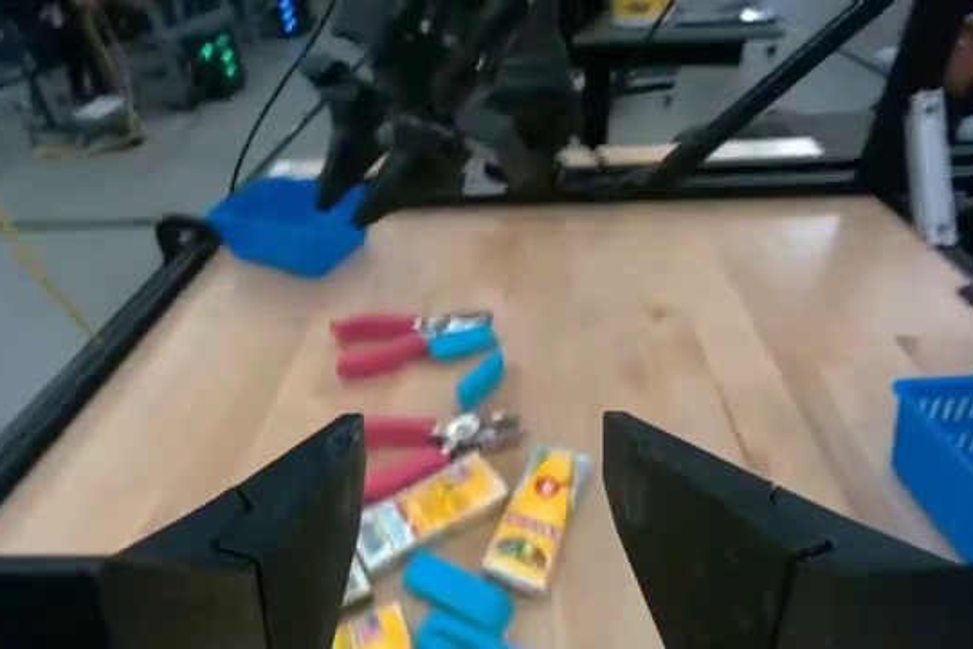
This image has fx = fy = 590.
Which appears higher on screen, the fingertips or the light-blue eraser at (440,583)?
the fingertips
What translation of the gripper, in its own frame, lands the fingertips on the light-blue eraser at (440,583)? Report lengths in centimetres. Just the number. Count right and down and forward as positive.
-0.3, +16.8, +14.0
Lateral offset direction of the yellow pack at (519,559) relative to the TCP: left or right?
right
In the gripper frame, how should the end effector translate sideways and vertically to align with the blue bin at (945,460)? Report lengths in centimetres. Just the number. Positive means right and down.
+24.9, +10.4
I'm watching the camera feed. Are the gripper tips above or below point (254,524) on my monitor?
above
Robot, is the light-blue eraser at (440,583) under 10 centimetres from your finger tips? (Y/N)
N
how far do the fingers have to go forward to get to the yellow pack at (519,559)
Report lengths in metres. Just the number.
0.147
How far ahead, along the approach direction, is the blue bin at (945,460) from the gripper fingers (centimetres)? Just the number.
15.4
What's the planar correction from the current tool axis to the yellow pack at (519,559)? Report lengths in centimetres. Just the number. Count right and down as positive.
+3.8, +15.9
